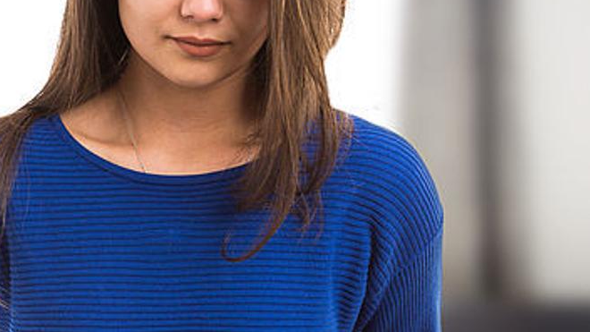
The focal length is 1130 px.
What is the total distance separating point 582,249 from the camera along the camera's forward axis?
2.10 m

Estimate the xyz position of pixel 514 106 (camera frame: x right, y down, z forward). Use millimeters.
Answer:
(399, -107, 2038)

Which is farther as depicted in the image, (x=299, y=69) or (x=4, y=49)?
(x=4, y=49)

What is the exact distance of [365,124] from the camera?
0.66 m

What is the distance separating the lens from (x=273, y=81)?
606mm

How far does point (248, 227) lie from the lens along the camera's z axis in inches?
24.9

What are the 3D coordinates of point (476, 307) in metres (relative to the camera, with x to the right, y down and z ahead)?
(0.33, 0.26, 2.04)

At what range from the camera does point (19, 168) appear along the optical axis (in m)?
0.63

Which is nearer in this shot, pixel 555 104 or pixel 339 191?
pixel 339 191

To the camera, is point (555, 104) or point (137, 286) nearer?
point (137, 286)

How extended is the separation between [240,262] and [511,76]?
4.86 feet

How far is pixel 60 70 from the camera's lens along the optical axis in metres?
0.66

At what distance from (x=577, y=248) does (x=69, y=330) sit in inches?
63.4

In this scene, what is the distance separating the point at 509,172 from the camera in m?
2.05

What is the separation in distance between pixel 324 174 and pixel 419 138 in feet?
4.55

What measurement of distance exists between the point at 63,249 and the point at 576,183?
160cm

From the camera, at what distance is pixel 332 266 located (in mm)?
639

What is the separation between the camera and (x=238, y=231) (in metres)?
0.63

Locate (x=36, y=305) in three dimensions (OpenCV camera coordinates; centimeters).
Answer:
(-14, 8, 63)

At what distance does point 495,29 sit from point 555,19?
0.42 feet

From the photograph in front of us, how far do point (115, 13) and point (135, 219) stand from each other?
127 mm
